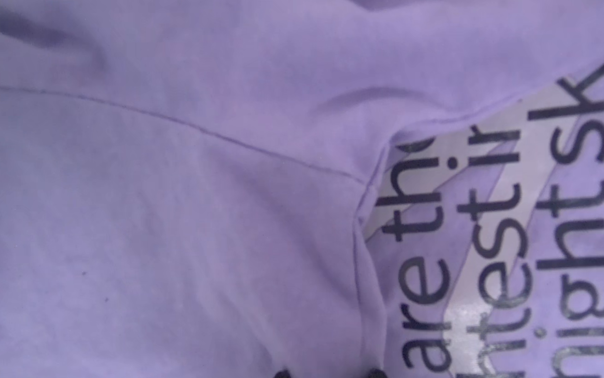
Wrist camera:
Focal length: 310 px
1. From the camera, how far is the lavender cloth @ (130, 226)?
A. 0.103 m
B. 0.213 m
A.
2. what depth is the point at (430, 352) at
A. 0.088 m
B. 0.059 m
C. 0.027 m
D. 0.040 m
A.
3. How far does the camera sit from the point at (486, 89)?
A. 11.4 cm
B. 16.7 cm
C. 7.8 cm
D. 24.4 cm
C.
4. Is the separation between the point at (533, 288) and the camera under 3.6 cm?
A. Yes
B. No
B.
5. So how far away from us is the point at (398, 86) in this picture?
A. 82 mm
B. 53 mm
A.
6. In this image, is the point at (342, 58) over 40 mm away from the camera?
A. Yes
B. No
A.
